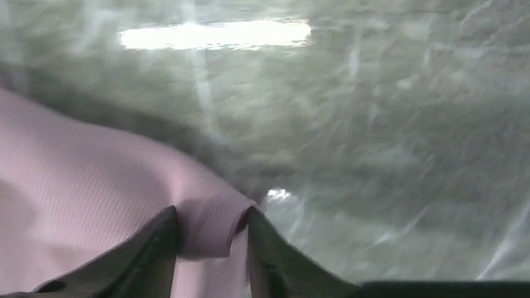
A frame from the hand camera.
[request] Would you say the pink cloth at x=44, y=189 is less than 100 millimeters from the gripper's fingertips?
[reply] yes
